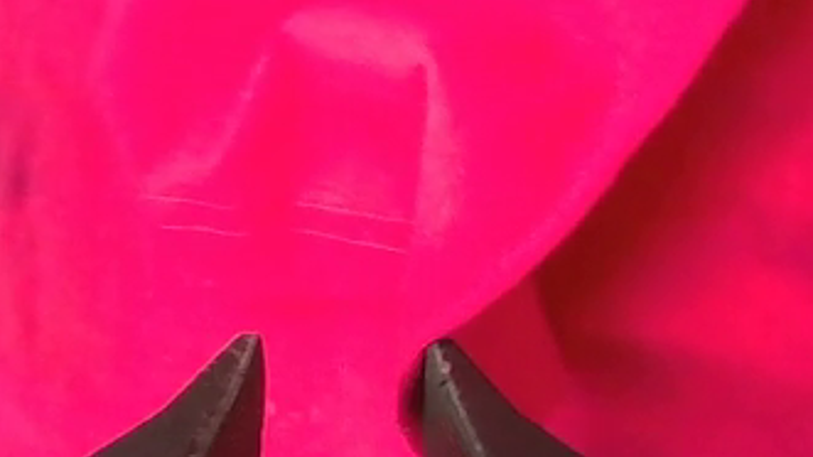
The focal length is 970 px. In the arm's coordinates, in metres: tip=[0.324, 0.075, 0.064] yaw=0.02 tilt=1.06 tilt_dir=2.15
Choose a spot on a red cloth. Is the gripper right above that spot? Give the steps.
Red cloth: pixel (630, 11)
Going straight down, the gripper lands at: (517, 326)
Offset right in the image ≈ 0.024 m
Offset up in the image ≈ 0.057 m
Image right, in the arm's axes = (cos(yaw), sin(yaw)) = (cos(0.02), sin(0.02)) = (1.000, 0.020)
Image up, in the arm's axes = (-sin(yaw), cos(yaw)) = (-0.020, 1.000)
Move = offset right · image right + offset up · image up = 0.024 · (1.000, 0.020) + 0.057 · (-0.020, 1.000) = (0.023, 0.057) m
Target = tip + move = (0.324, 0.075) + (0.023, 0.057) = (0.347, 0.132) m
Distance to move = √(0.023² + 0.057²) = 0.061 m
Lined up (within 0.02 m)? 0.061 ≥ 0.02, so no
